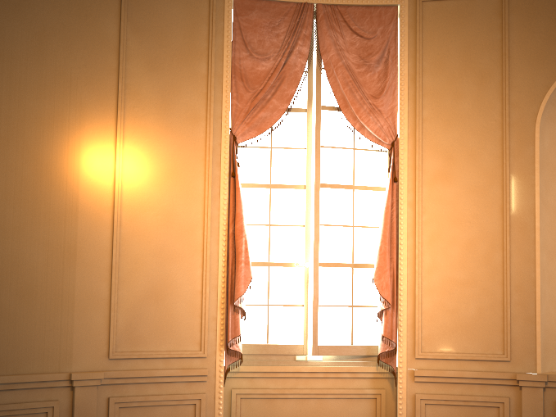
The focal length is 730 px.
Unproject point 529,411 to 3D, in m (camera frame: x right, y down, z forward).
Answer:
(1.80, 1.45, 5.01)

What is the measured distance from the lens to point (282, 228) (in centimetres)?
577

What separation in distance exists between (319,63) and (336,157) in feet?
2.45

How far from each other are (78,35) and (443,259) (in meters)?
3.08

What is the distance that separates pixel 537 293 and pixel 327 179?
1819 mm

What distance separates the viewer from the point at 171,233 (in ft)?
17.6

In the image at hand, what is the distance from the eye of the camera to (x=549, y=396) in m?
5.01

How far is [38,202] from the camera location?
495cm

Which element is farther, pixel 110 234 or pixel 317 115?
pixel 317 115

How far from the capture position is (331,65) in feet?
18.8

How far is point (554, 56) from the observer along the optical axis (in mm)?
5309

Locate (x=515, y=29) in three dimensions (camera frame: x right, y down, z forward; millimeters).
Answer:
(1796, -1349, 5471)

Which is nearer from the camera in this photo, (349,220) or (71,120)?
(71,120)

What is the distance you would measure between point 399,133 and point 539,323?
1.77 m

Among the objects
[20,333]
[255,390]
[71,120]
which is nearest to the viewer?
[20,333]

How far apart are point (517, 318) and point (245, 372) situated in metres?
2.10

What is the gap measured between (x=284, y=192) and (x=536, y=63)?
7.06ft

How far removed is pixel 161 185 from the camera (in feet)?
17.7

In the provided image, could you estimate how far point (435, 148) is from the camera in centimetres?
555

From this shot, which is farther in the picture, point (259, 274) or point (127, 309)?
point (259, 274)

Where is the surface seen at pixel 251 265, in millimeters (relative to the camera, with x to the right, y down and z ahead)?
(-204, 451, 5709)

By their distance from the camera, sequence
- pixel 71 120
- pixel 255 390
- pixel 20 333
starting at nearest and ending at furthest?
pixel 20 333 → pixel 71 120 → pixel 255 390

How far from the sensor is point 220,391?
17.4 feet
